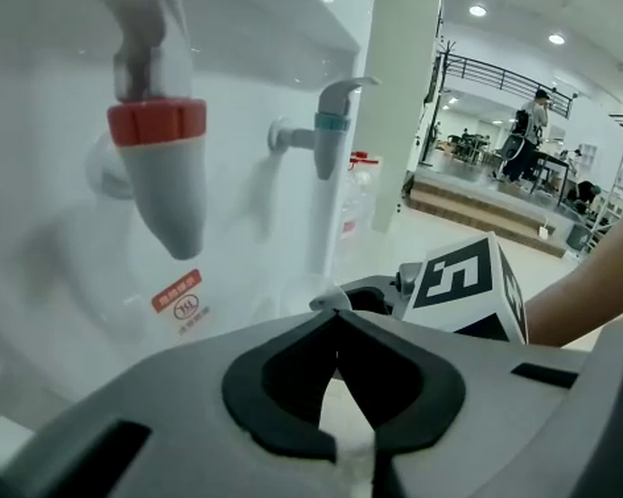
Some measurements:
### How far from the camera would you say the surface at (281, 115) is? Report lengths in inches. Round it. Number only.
5

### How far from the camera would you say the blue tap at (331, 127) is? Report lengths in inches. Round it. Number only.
4

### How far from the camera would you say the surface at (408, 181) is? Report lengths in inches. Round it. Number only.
69

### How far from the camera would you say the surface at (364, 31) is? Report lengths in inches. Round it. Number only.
4

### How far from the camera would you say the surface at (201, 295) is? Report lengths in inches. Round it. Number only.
5

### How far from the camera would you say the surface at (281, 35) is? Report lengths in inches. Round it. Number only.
3

